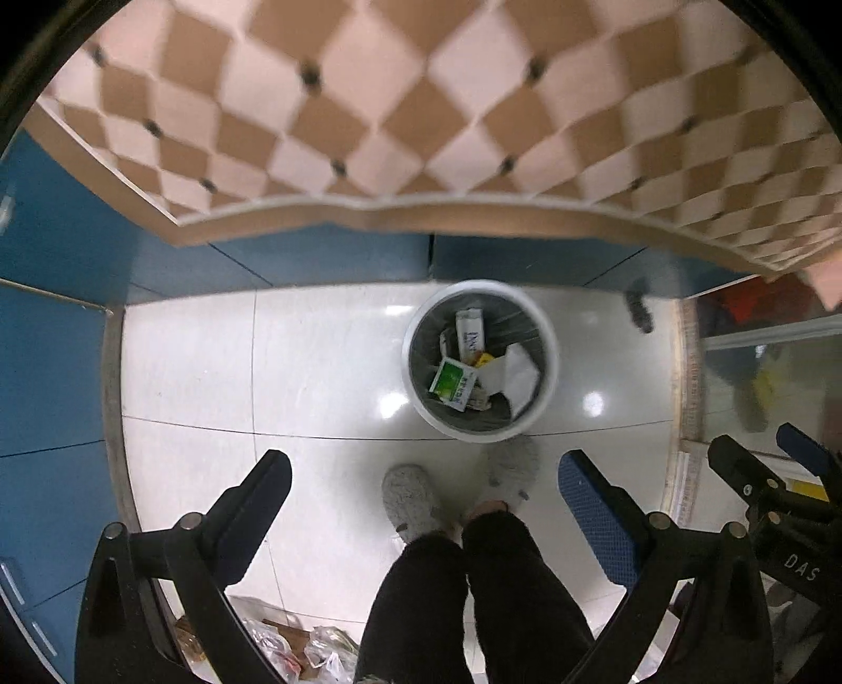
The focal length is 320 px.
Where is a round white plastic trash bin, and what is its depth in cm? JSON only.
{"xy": [547, 389], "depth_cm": 47.1}
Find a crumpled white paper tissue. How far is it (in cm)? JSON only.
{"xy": [513, 376], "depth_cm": 51.0}
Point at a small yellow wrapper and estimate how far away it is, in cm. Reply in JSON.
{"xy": [482, 359], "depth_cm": 57.6}
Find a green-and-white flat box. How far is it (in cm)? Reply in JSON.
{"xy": [452, 381], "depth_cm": 57.6}
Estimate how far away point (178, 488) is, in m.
0.691
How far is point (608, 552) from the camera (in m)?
0.070
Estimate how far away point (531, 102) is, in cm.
13.6
